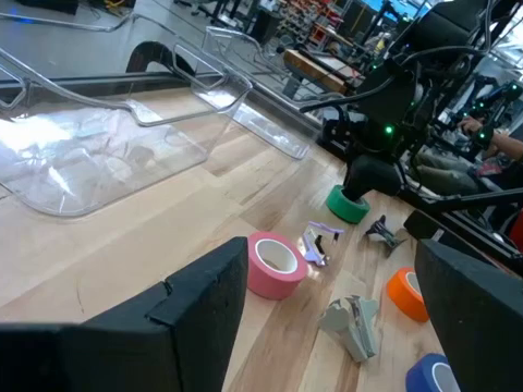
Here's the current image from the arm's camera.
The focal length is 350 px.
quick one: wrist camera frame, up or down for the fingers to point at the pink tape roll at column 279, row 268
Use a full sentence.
The gripper, to aim squarely at the pink tape roll at column 279, row 268, must move in the image down.
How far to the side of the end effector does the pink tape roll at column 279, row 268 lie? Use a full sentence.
Measured left/right from the fingertips, the pink tape roll at column 279, row 268 sits 3.2 cm left.
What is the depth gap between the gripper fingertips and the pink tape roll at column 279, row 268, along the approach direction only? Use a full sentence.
Along where the gripper points, the separation between its tips and the pink tape roll at column 279, row 268 is 18.7 cm.
